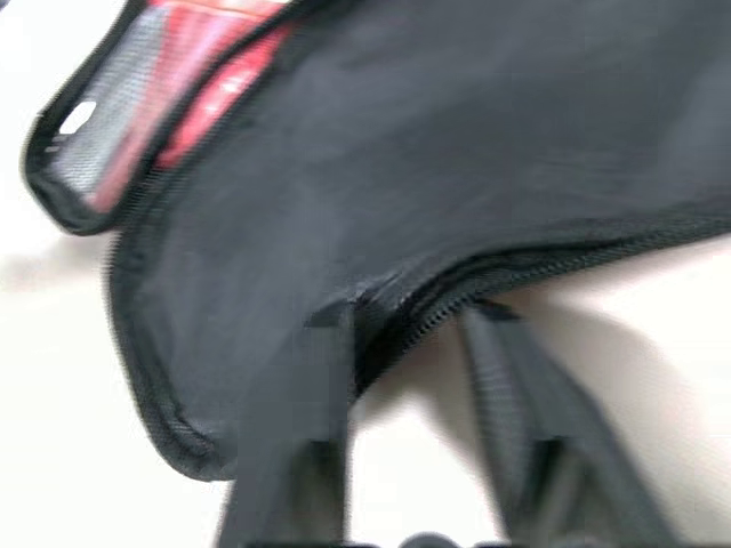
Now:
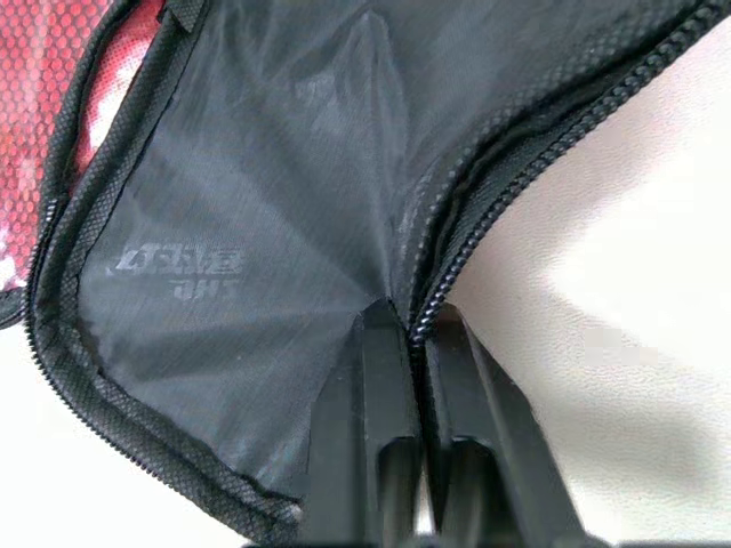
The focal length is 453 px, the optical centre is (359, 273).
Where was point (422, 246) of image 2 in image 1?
moved
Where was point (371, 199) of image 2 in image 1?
moved
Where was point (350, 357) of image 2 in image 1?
on the gripper
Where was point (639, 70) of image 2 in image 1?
on the gripper
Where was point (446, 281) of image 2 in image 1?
on the gripper
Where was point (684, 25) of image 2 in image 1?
on the gripper
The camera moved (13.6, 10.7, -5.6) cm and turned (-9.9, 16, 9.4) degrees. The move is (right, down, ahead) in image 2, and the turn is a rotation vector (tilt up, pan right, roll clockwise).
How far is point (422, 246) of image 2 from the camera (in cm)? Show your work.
In image 1: it moved, so can't triangulate
Estimated depth ≈ 7.5 cm
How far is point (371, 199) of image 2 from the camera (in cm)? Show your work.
In image 1: it moved, so can't triangulate
Estimated depth ≈ 10.6 cm
